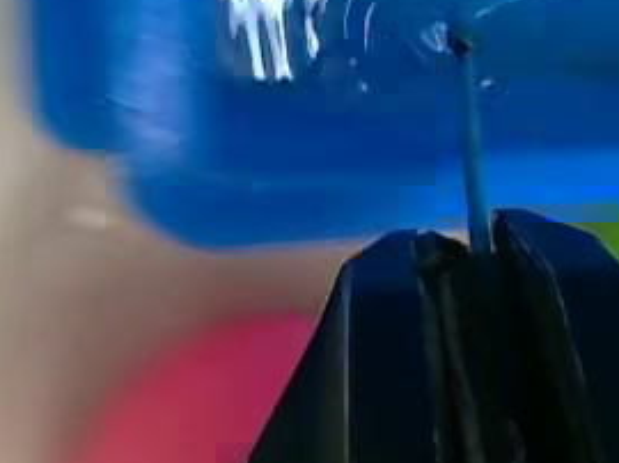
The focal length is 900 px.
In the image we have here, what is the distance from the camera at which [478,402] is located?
0.065 m

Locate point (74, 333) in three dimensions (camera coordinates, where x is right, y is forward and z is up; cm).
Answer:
(-4.8, 19.3, -2.1)

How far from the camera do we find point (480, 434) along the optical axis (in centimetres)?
6.3

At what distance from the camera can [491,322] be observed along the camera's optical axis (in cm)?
7.2

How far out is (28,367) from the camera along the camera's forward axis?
0.191 m

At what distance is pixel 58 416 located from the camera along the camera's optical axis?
19.5 centimetres

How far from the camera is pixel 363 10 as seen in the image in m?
0.180

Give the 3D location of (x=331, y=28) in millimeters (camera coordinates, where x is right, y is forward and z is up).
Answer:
(4, 178, 40)

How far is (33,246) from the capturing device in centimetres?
18.6

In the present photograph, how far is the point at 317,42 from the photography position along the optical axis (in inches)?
7.01

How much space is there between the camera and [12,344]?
0.620 feet
